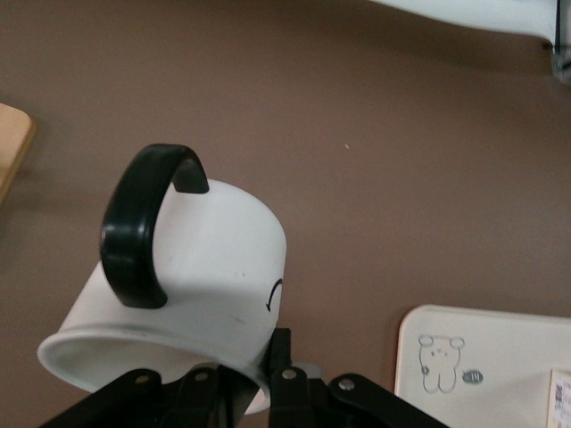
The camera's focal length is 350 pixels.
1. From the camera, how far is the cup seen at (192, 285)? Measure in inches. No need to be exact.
5 in
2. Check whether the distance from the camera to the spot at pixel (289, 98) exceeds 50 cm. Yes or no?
No
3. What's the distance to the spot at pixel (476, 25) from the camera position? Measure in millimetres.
457 mm
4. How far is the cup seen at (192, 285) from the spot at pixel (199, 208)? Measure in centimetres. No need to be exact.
4 cm
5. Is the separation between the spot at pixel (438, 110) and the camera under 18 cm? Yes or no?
No
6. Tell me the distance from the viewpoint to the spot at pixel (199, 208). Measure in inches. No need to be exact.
5 in
